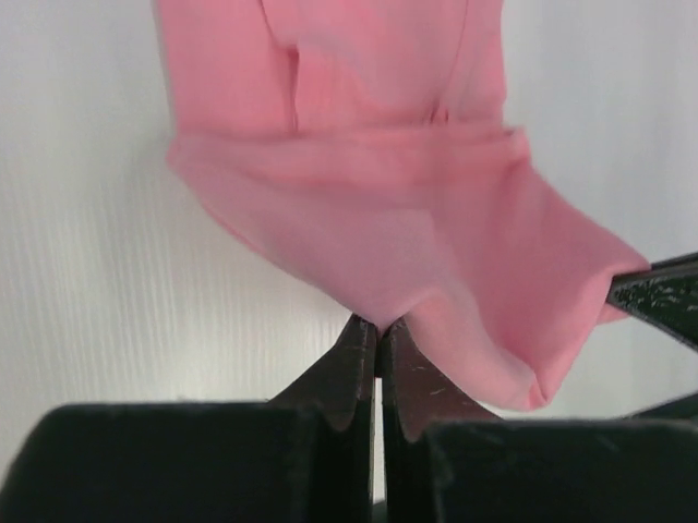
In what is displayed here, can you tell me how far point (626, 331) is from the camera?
40.6 centimetres

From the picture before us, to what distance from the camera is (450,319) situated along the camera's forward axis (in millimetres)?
174

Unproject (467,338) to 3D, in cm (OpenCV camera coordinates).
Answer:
(4.6, 3.0, 18.0)

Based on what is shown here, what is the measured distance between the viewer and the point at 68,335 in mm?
246

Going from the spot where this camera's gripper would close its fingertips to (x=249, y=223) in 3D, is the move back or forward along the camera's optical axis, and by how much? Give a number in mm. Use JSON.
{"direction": "forward", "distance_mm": 108}

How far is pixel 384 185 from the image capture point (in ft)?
0.956

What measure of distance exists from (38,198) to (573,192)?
0.360m

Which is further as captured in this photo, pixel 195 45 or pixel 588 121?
pixel 588 121

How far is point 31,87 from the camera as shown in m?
0.234

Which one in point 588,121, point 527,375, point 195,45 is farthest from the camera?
point 588,121

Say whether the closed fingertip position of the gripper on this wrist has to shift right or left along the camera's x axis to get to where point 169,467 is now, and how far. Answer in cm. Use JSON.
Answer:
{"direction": "left", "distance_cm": 2.1}

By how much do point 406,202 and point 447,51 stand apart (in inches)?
4.21

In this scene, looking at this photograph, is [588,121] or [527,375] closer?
[527,375]

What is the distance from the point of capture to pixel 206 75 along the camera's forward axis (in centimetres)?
25.9

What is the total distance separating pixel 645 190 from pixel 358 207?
29.6 centimetres

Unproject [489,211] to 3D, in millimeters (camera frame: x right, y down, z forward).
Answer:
(93, -33, 307)

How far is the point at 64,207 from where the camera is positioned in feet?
0.795

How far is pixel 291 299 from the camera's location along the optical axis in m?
0.289

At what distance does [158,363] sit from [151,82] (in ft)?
0.494

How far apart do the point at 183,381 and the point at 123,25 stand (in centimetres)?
19.1

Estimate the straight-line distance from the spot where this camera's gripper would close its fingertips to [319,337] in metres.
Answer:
0.154

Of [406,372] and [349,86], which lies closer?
[406,372]

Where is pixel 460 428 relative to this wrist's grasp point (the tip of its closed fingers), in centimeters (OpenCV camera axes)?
(-0.1, -0.7, -11.6)

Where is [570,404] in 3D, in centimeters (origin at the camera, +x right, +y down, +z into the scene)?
(18.8, 12.1, 38.6)

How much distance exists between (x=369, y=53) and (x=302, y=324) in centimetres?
17.0

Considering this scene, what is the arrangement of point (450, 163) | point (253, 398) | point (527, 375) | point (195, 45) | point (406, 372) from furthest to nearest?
1. point (450, 163)
2. point (253, 398)
3. point (195, 45)
4. point (527, 375)
5. point (406, 372)

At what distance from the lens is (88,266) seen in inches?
9.76
